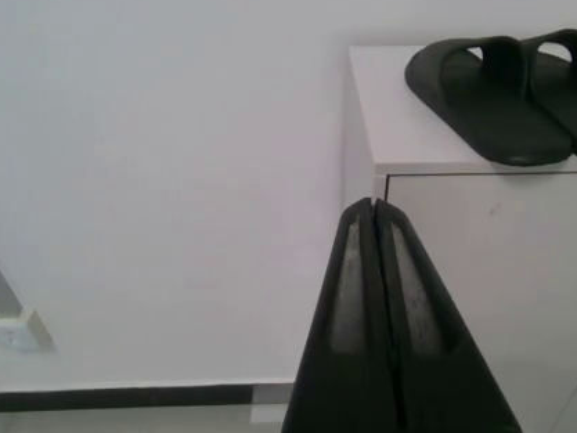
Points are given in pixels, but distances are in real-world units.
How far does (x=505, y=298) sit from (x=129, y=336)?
619mm

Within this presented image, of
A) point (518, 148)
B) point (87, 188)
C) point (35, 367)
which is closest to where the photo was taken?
point (518, 148)

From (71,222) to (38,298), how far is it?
6.75 inches

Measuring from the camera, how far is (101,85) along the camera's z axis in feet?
1.697

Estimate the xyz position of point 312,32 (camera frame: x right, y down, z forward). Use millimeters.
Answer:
(25, -195, 482)

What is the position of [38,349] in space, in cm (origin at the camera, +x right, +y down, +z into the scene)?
(-40.6, 21.7, 75.9)

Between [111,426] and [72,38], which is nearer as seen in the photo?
[72,38]

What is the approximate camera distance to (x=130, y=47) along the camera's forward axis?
1.624ft

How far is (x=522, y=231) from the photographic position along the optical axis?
305 mm

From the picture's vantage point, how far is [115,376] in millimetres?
830

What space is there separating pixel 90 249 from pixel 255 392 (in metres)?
0.404

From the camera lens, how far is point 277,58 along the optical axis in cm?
49.8

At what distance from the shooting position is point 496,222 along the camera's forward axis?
29.9cm

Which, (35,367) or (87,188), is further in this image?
(35,367)

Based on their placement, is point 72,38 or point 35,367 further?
point 35,367

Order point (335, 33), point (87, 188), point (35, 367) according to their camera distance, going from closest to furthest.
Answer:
1. point (335, 33)
2. point (87, 188)
3. point (35, 367)

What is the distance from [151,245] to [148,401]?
37.8 cm

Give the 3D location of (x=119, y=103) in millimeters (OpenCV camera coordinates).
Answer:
(-189, -127, 529)

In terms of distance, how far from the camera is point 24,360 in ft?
2.625

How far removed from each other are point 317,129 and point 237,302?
12.41 inches

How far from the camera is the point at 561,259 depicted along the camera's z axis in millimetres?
324

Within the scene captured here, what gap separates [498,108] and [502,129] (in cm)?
3.2

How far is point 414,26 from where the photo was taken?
479mm
